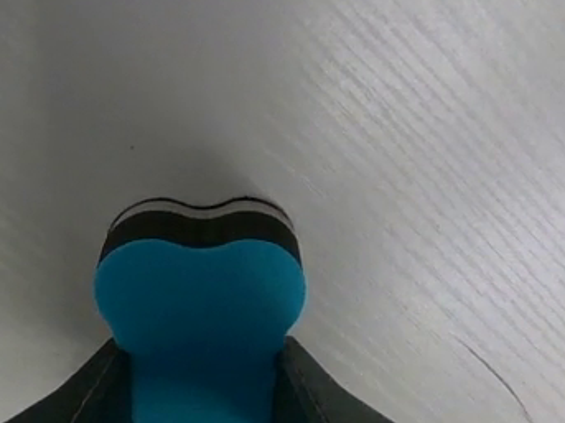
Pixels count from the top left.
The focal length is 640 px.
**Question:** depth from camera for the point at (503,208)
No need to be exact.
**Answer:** 6 in

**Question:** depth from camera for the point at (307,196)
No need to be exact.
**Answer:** 5 in

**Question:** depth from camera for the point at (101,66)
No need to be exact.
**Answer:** 5 in

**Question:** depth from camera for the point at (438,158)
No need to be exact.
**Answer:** 5 in

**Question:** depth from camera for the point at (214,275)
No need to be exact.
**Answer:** 5 in

